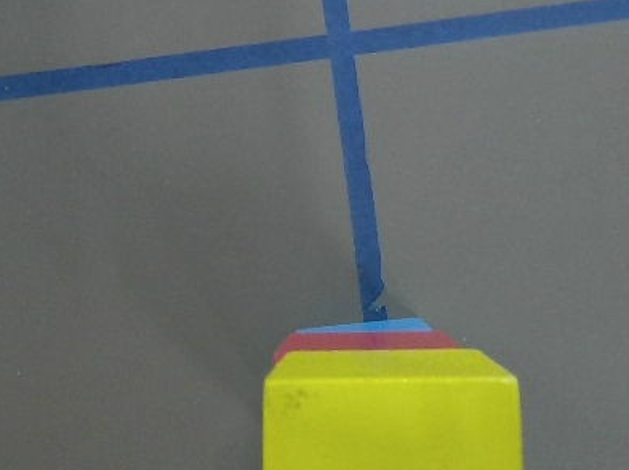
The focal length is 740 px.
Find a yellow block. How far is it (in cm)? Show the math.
Location: (392, 448)
Opposite edges: (264, 446), (520, 446)
Size in pixels = 520 - 264 = 256 px
Real size: about 4.9 cm
Distance = focal length * real size / size in pixels = 740 * 4.9 / 256 = 14.2 cm
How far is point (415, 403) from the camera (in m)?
0.144
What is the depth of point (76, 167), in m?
0.297
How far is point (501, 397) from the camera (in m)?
0.144
